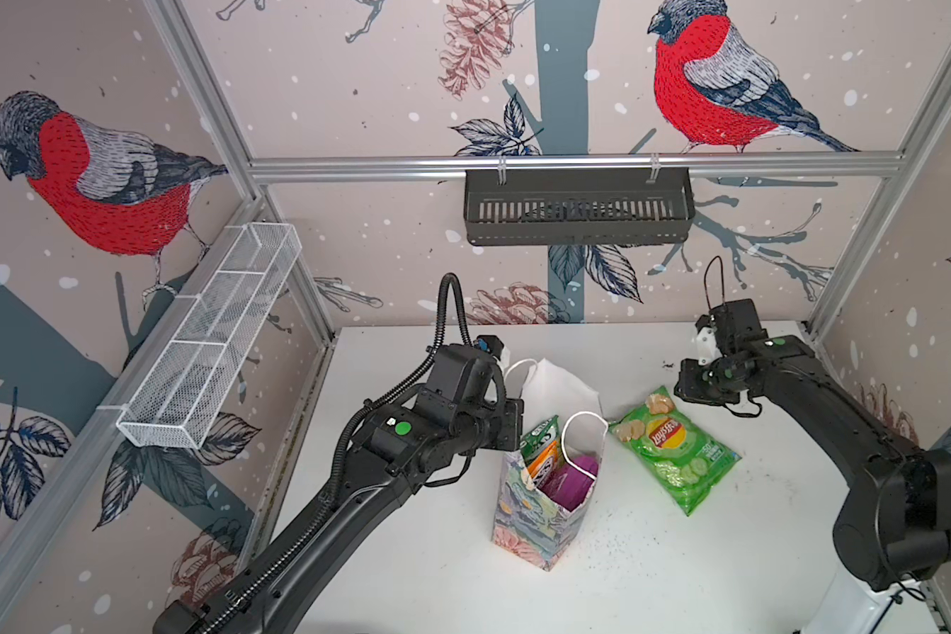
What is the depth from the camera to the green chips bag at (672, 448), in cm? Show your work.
Real size ≈ 21.5 cm
Edges: (629, 407), (716, 488)
Size in pixels = sqrt((716 - 629)^2 + (488 - 407)^2) = 119 px
Focal length ≈ 510 px
Distance = focal length * real size / size in pixels = 510 * 21.5 / 119 = 92.1 cm
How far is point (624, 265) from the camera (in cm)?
115.9
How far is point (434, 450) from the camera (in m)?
0.51
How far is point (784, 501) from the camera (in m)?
0.95
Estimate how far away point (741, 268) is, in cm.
115.8
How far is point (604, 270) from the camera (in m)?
1.17
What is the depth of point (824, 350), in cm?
125.0
